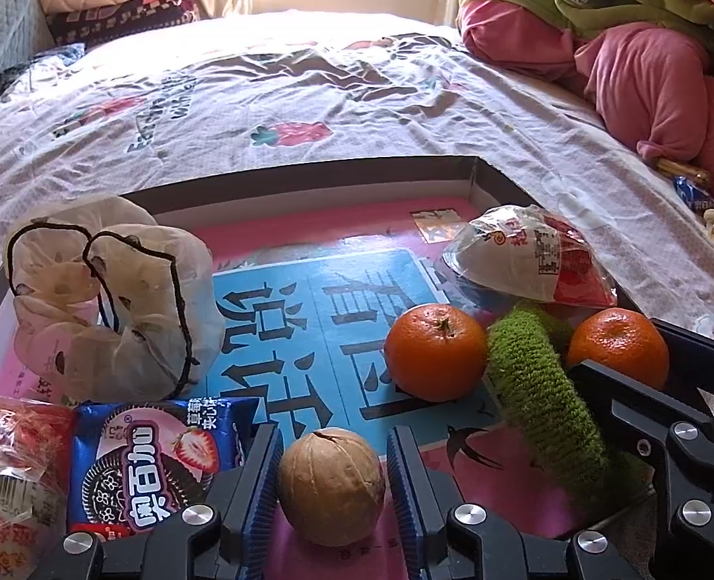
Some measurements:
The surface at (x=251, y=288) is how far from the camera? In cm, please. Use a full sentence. In this image, the depth of the surface at (x=251, y=288) is roughly 19.3 cm.
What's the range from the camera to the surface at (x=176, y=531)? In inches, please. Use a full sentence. The surface at (x=176, y=531) is at a depth of 2.5 in.
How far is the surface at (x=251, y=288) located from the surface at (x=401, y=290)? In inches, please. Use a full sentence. Taking depth into account, the surface at (x=251, y=288) and the surface at (x=401, y=290) are 2.9 in apart.
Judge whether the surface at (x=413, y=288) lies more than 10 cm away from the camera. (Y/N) Y.
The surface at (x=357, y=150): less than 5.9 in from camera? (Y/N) N.
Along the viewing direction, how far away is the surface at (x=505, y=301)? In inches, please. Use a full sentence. The surface at (x=505, y=301) is at a depth of 6.1 in.
